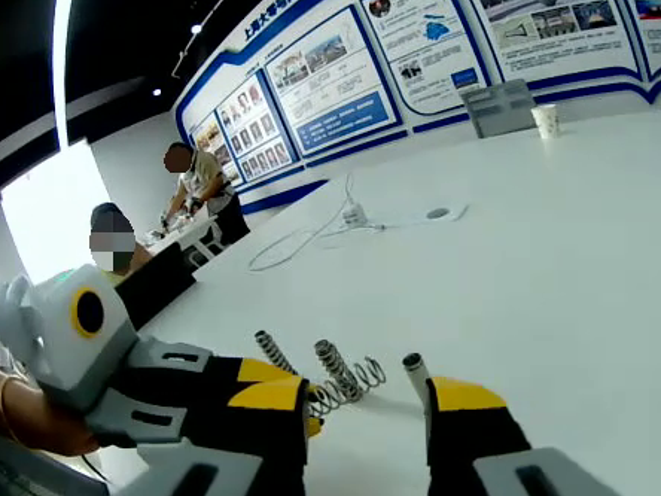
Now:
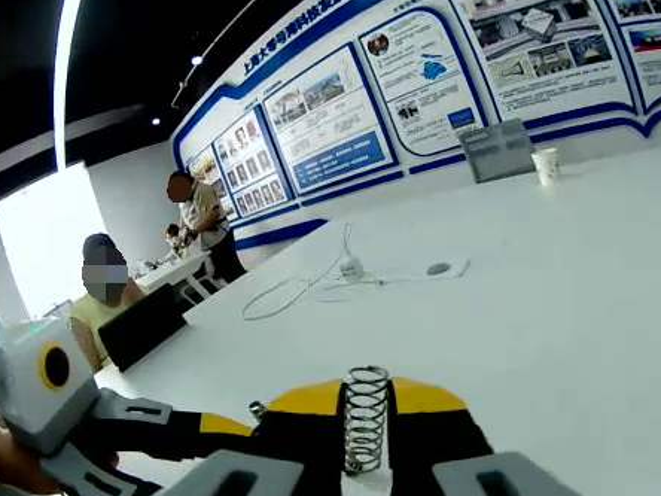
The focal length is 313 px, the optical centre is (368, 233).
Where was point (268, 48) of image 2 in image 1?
[268, 13]
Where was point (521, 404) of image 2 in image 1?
[515, 332]
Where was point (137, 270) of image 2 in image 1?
[145, 241]
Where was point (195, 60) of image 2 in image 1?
[195, 29]
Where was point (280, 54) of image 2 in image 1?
[281, 18]
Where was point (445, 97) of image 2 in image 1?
[448, 57]
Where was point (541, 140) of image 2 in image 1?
[545, 101]
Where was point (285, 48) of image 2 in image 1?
[285, 12]
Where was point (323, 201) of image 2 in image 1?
[328, 162]
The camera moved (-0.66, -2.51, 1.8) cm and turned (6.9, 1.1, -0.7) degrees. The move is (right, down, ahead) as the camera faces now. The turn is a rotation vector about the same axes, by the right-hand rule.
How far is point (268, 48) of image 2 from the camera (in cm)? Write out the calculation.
Same point in image 1: (268, 13)
Lens distortion: too large to triangulate
Depth ≈ 252.6 cm
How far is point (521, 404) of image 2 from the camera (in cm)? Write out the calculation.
Same point in image 1: (515, 332)
Lens distortion: too large to triangulate
Depth ≈ 19.5 cm
